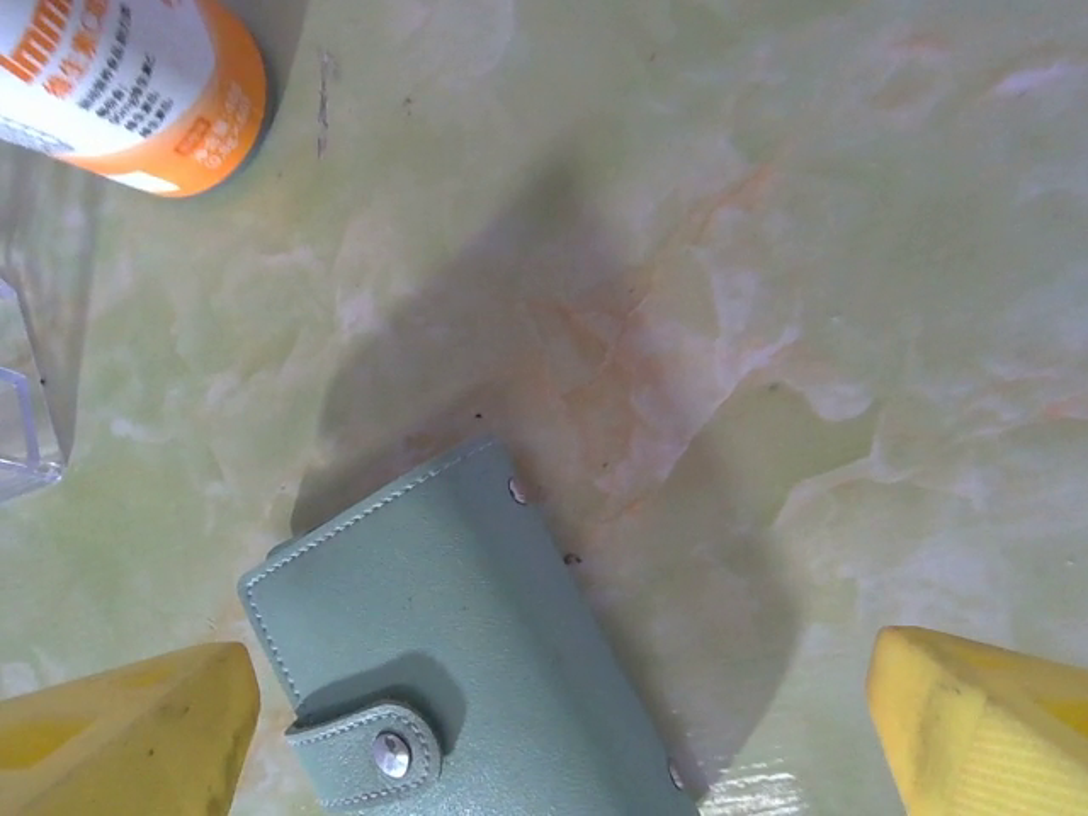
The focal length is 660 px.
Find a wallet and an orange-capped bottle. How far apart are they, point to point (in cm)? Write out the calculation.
Wallet: at (451, 675), depth ≈ 14.5 cm
Orange-capped bottle: at (141, 92), depth ≈ 13.8 cm
Offset across the image ≈ 14.1 cm
Depth offset = 14.5 - 13.8 = 0.7 cm
Total distance = √(offset across the image² + depth offset²) = √(14.1² + 0.7²) = 14.1 cm
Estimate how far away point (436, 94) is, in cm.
16.7
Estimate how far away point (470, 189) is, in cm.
16.5
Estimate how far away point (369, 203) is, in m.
0.171
